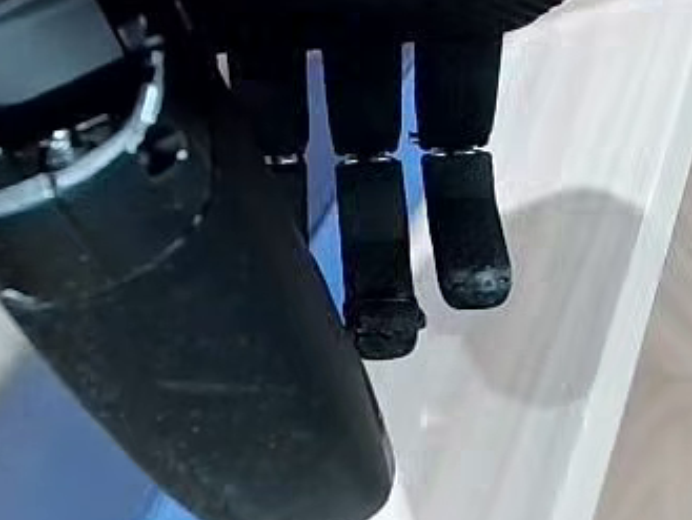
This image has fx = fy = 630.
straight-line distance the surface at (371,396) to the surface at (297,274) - 28 mm.
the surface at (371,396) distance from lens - 90 mm.
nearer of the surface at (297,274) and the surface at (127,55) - The surface at (127,55).
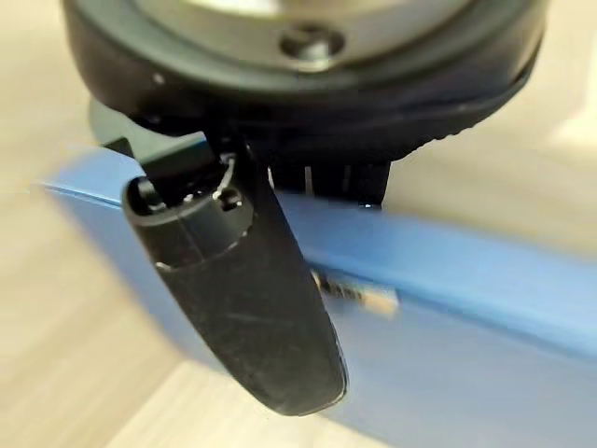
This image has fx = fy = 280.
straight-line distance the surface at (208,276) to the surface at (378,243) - 60 mm.
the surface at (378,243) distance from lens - 97 mm.
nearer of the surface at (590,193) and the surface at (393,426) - The surface at (590,193).
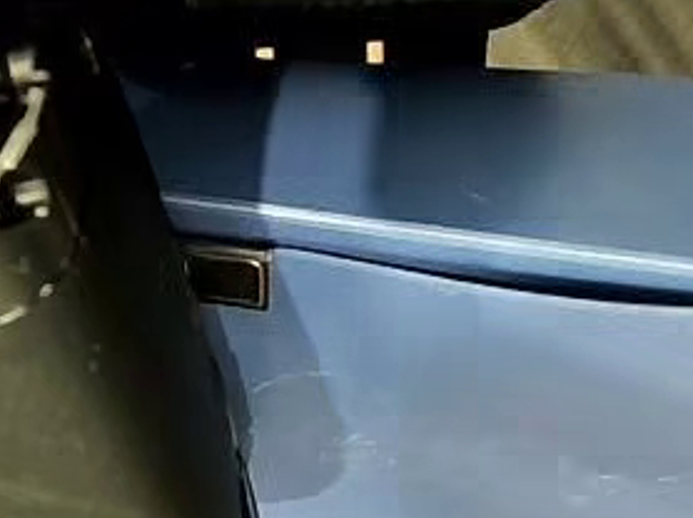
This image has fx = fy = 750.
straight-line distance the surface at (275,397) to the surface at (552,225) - 43 mm.
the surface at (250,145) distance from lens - 89 mm.
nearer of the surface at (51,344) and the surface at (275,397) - The surface at (51,344).
